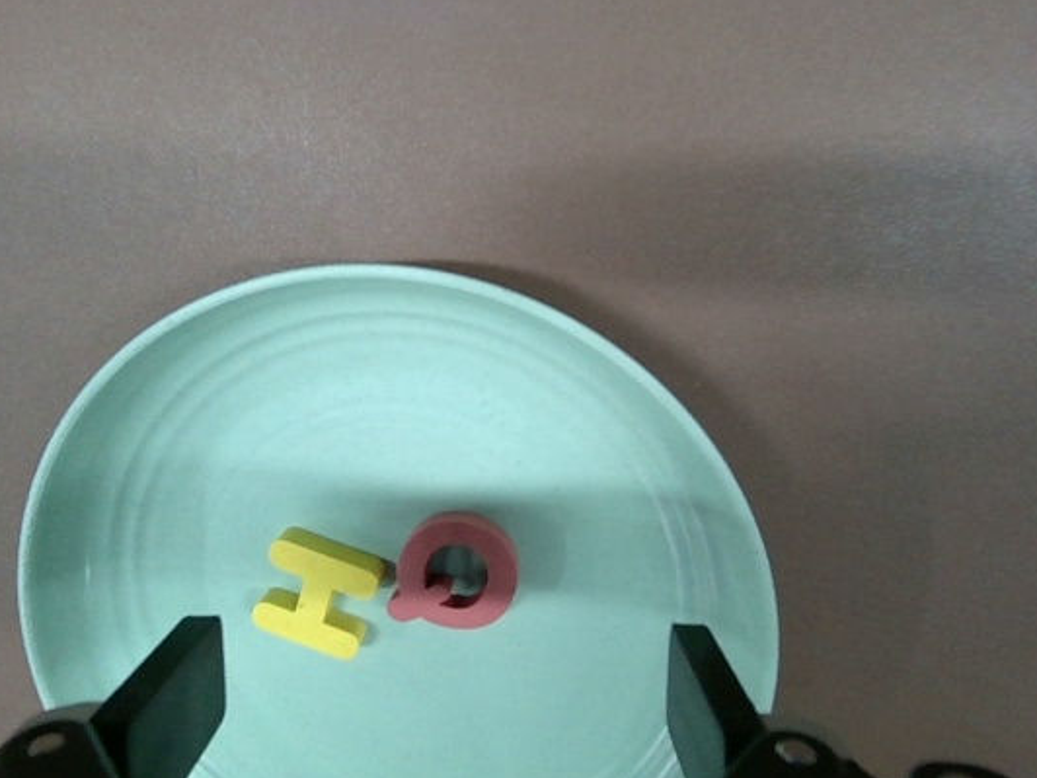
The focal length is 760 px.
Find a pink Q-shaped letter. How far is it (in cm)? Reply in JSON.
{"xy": [425, 595], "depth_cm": 20.5}
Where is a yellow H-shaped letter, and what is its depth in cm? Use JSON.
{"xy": [305, 619], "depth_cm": 21.1}
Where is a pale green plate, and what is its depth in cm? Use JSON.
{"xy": [347, 404], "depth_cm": 20.3}
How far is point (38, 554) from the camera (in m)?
0.201
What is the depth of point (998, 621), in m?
0.205
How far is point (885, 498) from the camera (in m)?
0.201
